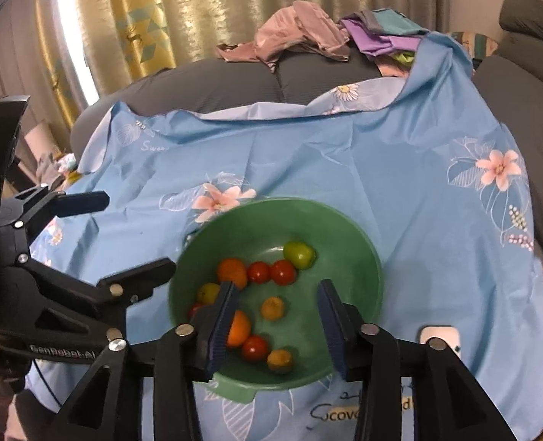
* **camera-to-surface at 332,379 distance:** 181 mm
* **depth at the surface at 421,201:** 351 mm
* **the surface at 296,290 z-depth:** 267 mm
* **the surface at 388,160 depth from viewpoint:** 430 mm
